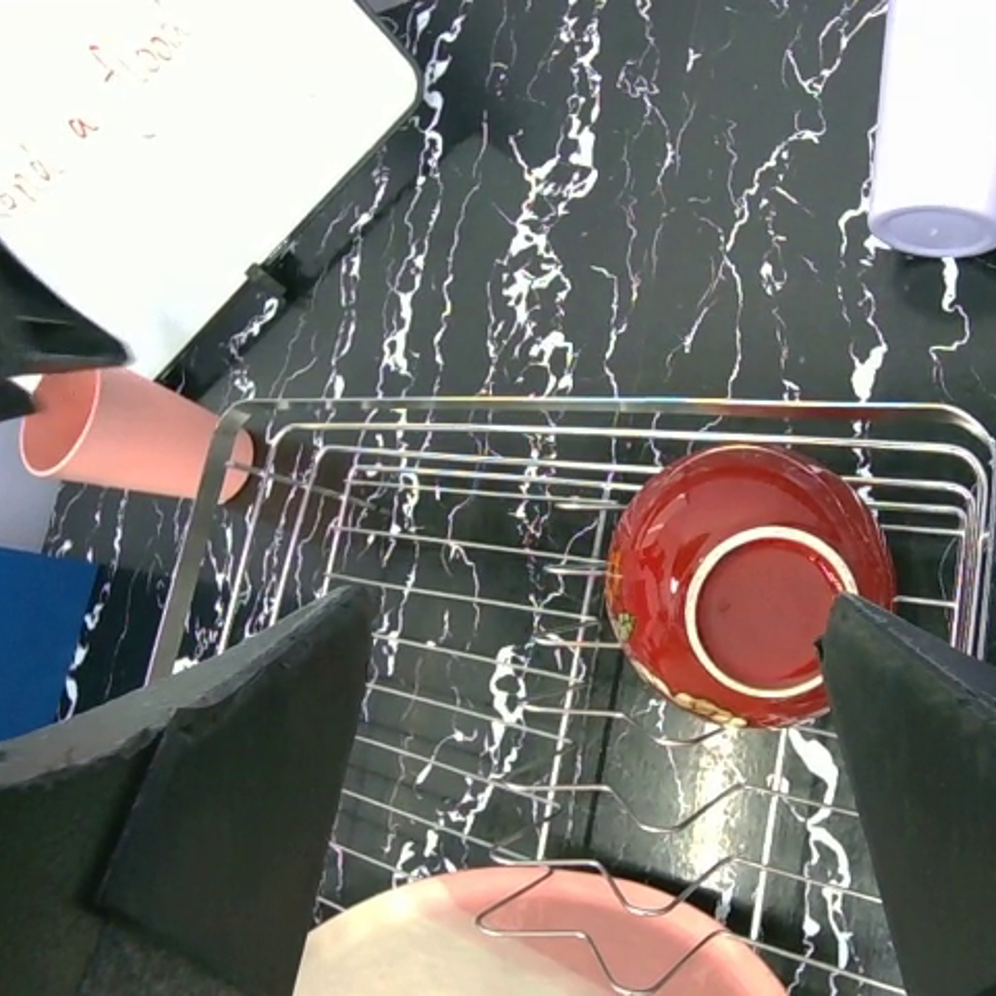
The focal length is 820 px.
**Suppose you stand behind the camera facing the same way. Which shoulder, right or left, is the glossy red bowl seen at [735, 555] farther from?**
left

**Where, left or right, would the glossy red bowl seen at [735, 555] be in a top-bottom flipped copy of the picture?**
right

